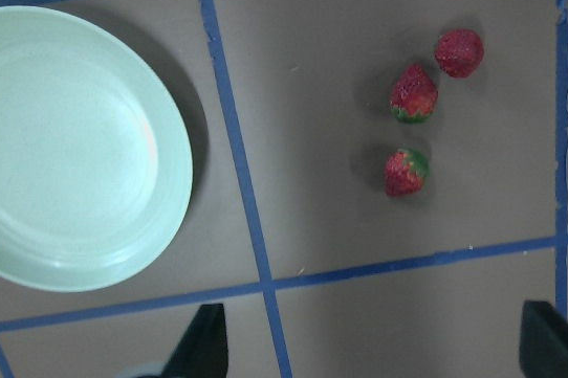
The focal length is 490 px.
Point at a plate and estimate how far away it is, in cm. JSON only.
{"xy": [92, 154], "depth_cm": 34.9}
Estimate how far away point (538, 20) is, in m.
0.333
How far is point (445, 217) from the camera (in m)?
0.379
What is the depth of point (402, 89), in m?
0.324
